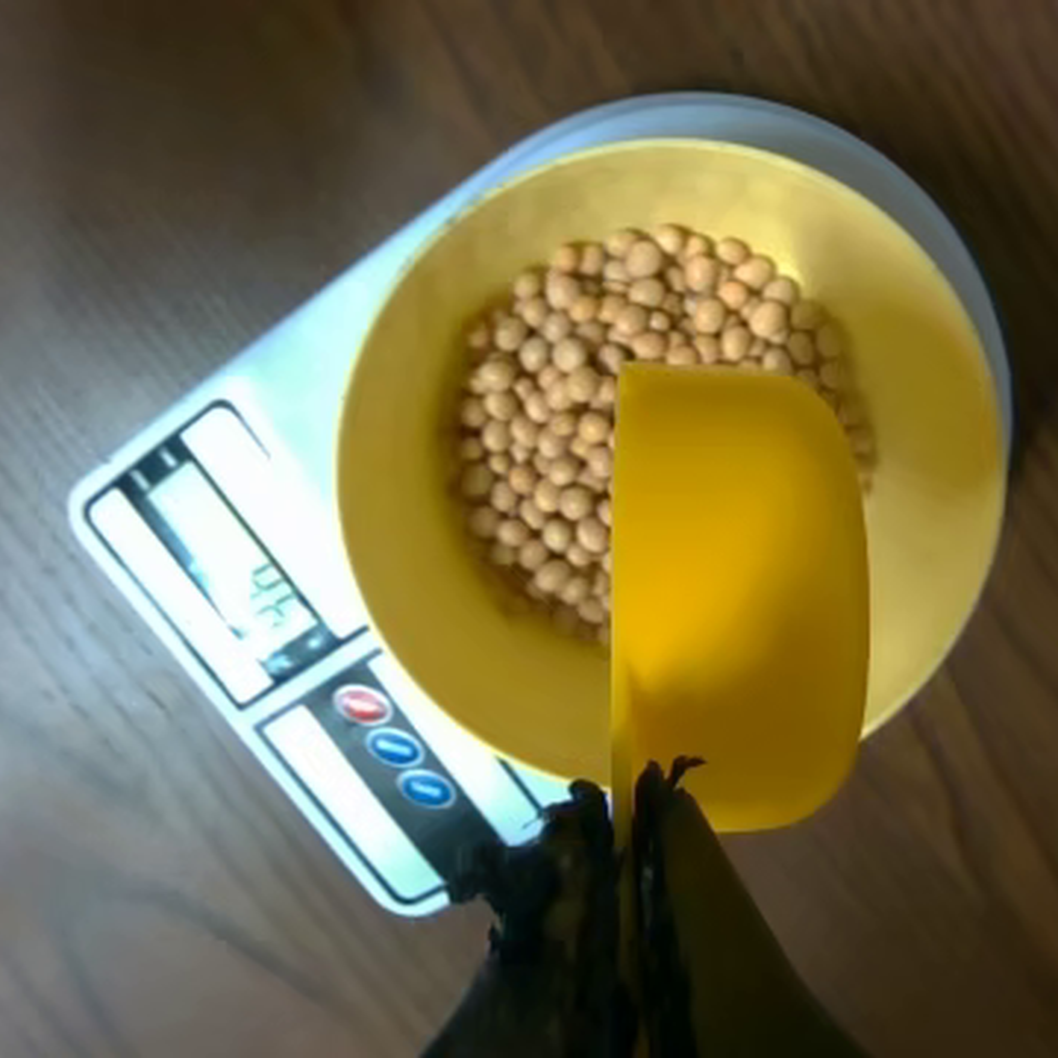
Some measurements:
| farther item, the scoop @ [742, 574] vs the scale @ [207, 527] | the scale |
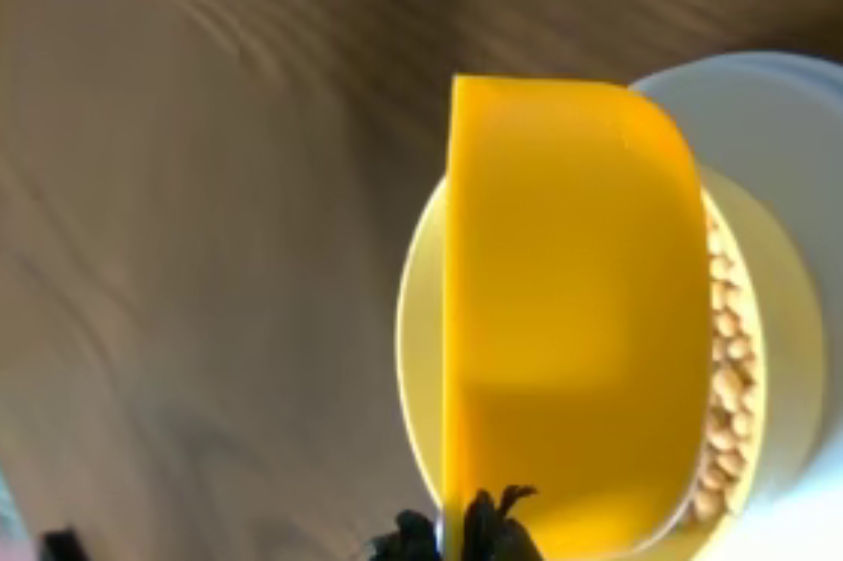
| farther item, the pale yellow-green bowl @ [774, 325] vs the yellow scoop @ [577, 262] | the pale yellow-green bowl |
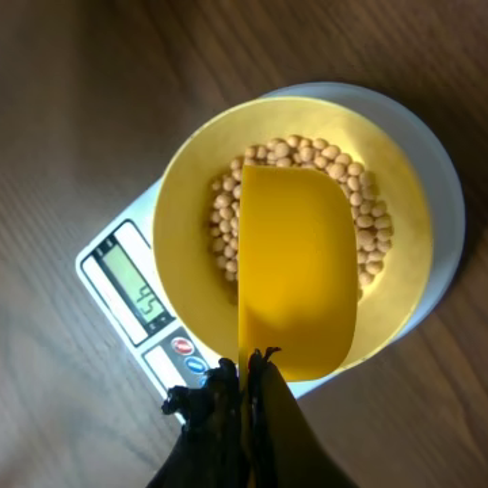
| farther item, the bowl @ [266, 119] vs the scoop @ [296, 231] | the bowl |
